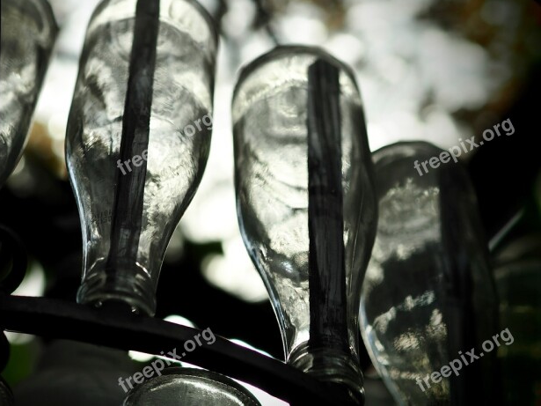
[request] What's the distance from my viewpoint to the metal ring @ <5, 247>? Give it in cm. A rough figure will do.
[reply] Approximately 63 centimeters.
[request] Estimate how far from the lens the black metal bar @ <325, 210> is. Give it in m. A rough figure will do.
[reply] 0.69 meters or so.
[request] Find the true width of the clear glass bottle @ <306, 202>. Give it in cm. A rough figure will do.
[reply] Just about 7 centimeters.
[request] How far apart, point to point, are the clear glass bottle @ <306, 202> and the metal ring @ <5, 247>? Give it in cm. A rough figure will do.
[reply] I get 16 centimeters.
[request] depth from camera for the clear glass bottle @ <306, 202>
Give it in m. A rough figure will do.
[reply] 0.71 meters, roughly.
